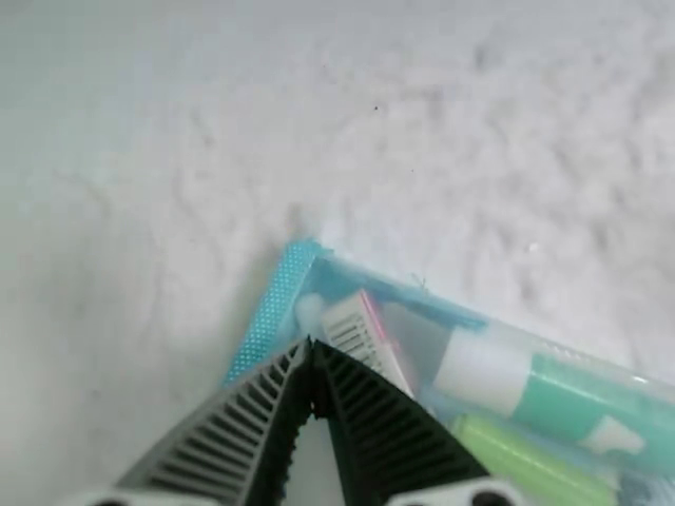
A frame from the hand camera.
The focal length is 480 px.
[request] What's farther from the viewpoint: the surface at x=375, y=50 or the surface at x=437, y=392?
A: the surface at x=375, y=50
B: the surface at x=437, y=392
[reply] A: the surface at x=375, y=50
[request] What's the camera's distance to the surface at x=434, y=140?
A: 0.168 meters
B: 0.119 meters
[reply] A: 0.168 meters
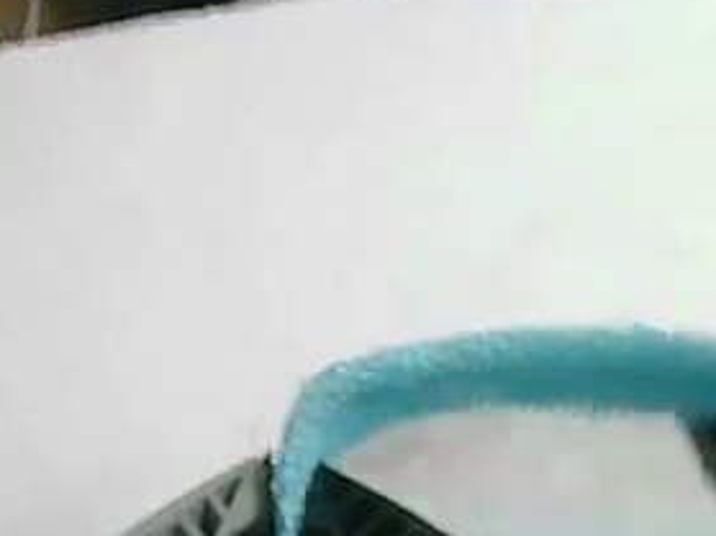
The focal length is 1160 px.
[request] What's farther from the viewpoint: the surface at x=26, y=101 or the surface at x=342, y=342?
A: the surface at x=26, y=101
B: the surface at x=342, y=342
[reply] A: the surface at x=26, y=101
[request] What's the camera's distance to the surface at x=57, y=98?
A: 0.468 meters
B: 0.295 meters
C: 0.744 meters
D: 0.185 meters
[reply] A: 0.468 meters
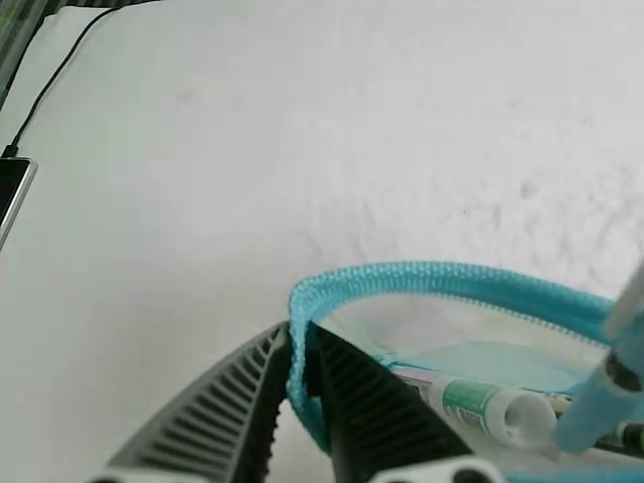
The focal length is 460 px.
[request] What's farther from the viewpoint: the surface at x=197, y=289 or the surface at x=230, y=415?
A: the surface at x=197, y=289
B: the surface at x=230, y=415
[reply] A: the surface at x=197, y=289
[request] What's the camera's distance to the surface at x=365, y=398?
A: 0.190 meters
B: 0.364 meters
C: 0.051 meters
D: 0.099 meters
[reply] D: 0.099 meters
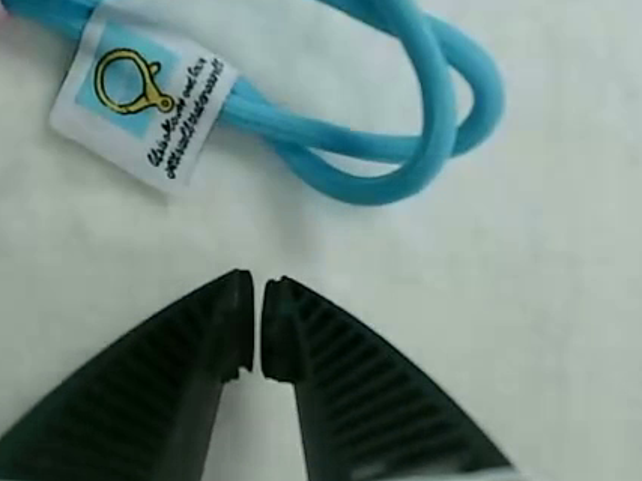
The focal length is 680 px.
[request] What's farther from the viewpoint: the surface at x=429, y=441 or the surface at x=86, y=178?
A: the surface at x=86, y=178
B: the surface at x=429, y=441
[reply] A: the surface at x=86, y=178
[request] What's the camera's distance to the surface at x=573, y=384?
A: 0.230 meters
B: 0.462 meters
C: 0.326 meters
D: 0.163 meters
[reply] D: 0.163 meters
